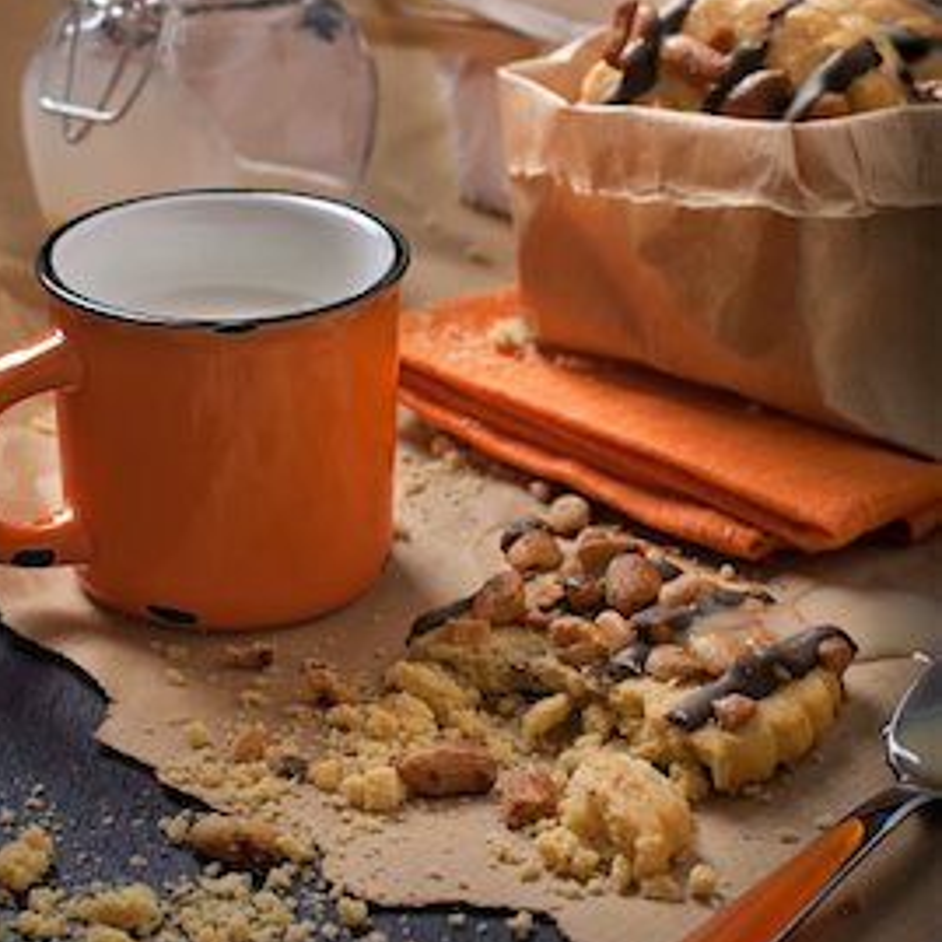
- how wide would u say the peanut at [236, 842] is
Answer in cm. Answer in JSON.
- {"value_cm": 1.0}
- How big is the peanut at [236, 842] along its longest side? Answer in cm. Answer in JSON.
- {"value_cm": 1.9}
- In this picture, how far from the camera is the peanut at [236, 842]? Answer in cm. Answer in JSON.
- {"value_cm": 83.6}
